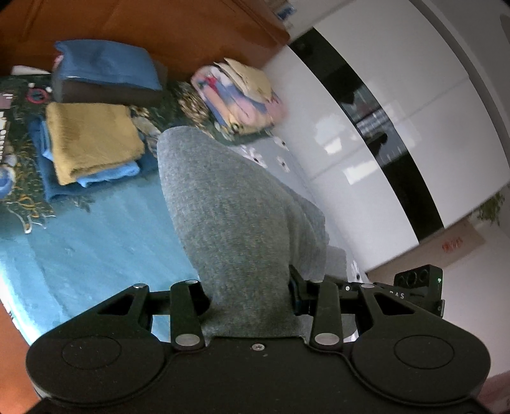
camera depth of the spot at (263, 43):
129.6 cm
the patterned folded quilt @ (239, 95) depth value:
111.8 cm
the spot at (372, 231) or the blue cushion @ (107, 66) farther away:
the spot at (372, 231)
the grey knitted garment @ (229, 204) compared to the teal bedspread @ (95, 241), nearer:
the grey knitted garment
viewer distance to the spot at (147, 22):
58.8 cm
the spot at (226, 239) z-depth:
11.2 cm
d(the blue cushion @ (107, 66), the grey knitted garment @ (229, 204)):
74.9 cm
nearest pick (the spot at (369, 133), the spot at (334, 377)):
the spot at (334, 377)
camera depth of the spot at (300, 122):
188.6 cm
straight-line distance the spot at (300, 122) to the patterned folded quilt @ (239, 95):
90.6 cm
